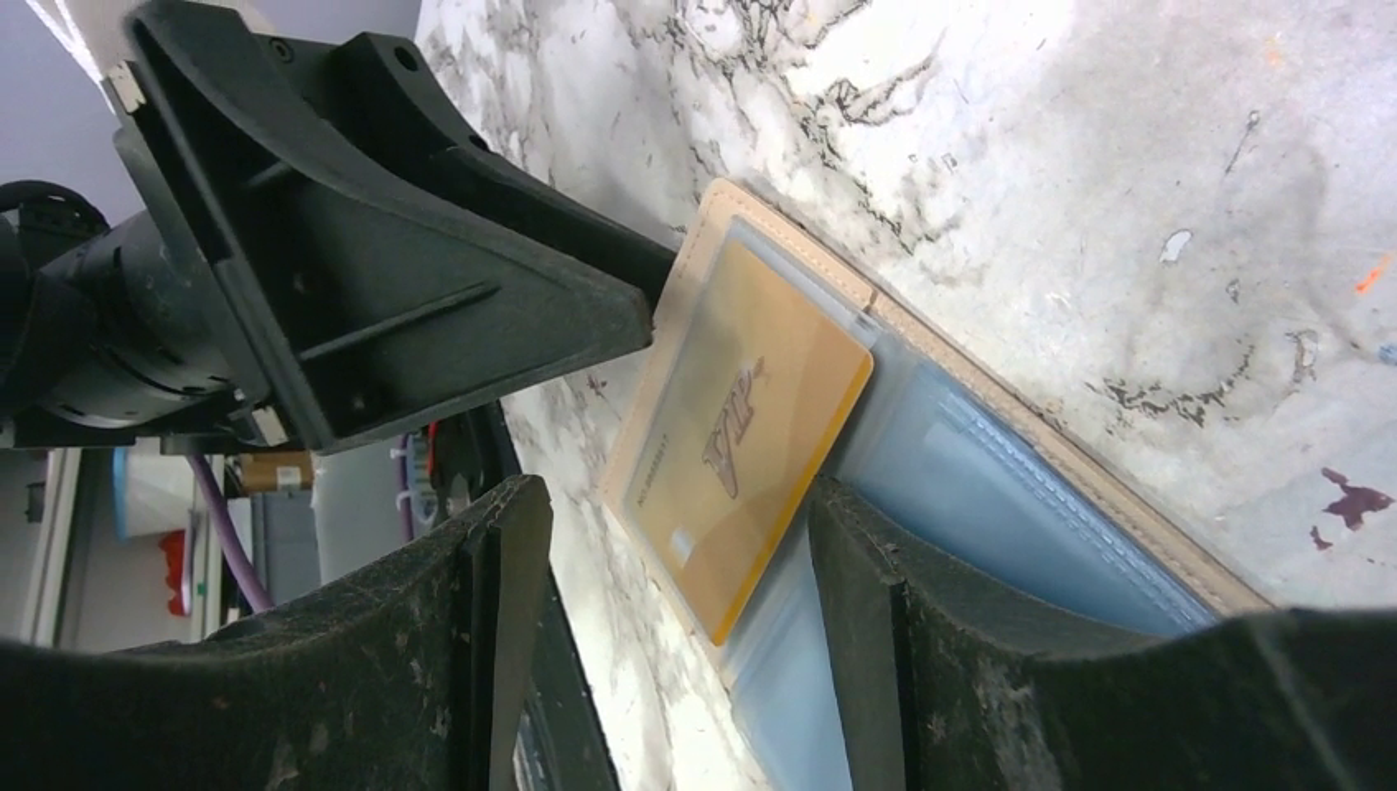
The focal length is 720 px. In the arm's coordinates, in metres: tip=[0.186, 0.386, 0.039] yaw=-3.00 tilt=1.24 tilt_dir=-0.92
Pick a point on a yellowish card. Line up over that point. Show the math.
Yellowish card: at (768, 374)
Going straight down, the gripper lands at: (768, 488)
Gap right in the picture ≈ 0.003 m
Gap up in the picture ≈ 0.026 m
Picture right, in the arm's axes = (cos(yaw), sin(yaw)) = (cos(-3.00), sin(-3.00)) = (-0.990, -0.141)
Picture up, in the arm's axes = (-sin(yaw), cos(yaw)) = (0.141, -0.990)
Move = gap right × picture right + gap up × picture up = 0.003 × (-0.990, -0.141) + 0.026 × (0.141, -0.990) = (0.001, -0.026) m
Goal = tip + move = (0.186, 0.386) + (0.001, -0.026) = (0.187, 0.360) m
Distance to move = √(0.001² + (-0.026)²) = 0.026 m
Lined up before moving (within 0.02 m)? 0.026 ≥ 0.02, so no
